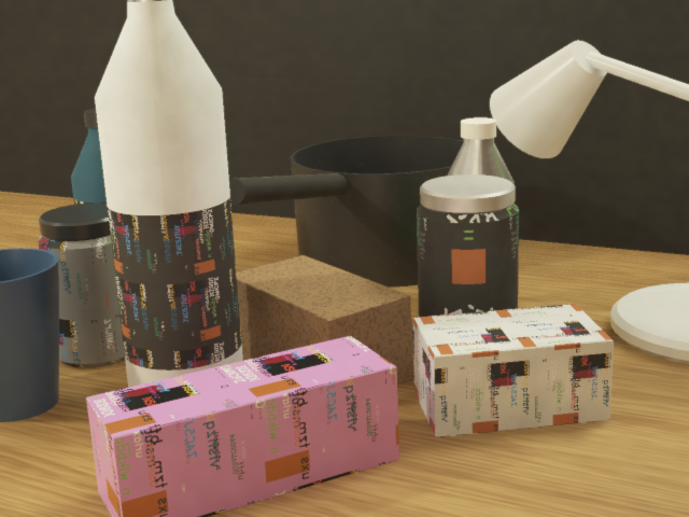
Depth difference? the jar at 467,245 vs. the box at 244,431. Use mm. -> 161
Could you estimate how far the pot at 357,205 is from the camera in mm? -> 974
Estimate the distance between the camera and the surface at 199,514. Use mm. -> 604
